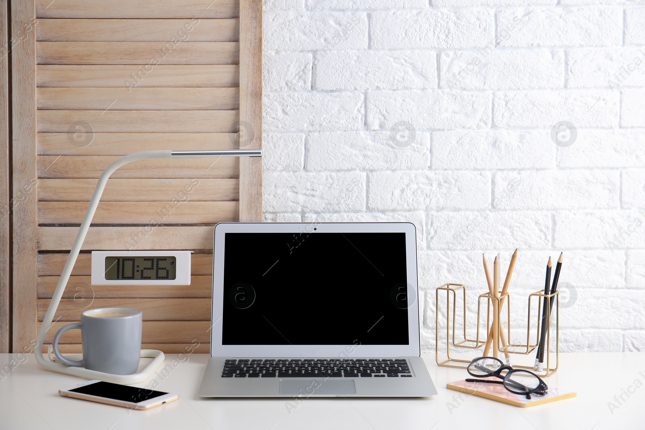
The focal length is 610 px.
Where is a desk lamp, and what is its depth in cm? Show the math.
Position in the image: (74, 256)
Opposite edges: (64, 372), (165, 151)
Size in the image = sqrt((165 - 64)^2 + (372 - 151)^2) = 243 px
Physical size: about 36.7 cm
Depth = focal length * physical size / size in the image = 610 * 36.7 / 243 = 92.1 cm
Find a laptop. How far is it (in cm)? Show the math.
Position in the image: (315, 311)
Opposite edges: (212, 311), (417, 313)
Size in the image = sqrt((417 - 212)^2 + (313 - 311)^2) = 205 px
Physical size: about 32.3 cm
Depth = focal length * physical size / size in the image = 610 * 32.3 / 205 = 96.1 cm
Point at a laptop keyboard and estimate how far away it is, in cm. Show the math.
Position in the image: (316, 367)
Opposite edges: (222, 371), (409, 367)
Size in the image = sqrt((409 - 222)^2 + (371 - 367)^2) = 187 px
Physical size: about 27.3 cm
Depth = focal length * physical size / size in the image = 610 * 27.3 / 187 = 89.1 cm
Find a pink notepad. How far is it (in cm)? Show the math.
Position in the image: (506, 394)
Opposite edges: (446, 385), (575, 396)
Size in the image = sqrt((575 - 446)^2 + (396 - 385)^2) = 129 px
Physical size: about 17.4 cm
Depth = focal length * physical size / size in the image = 610 * 17.4 / 129 = 82.3 cm
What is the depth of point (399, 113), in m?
1.060
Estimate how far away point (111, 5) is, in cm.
102.8
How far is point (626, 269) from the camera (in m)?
1.059
